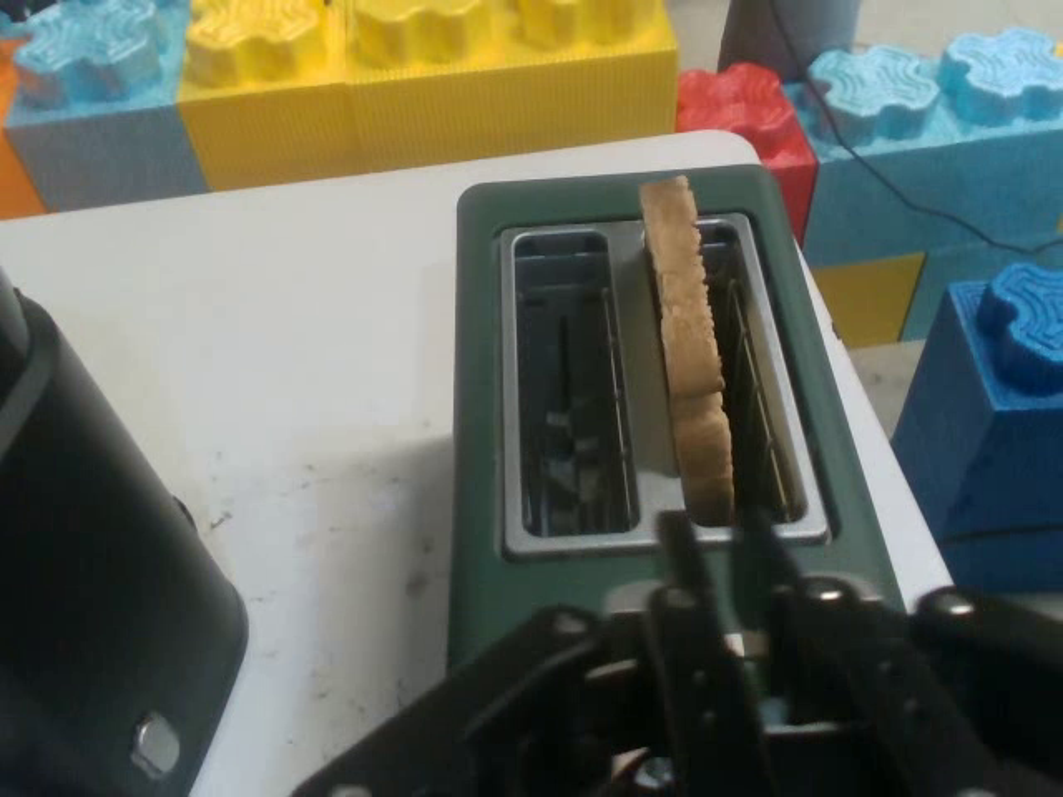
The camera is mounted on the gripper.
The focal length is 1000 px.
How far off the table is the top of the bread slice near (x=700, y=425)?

8.2 in

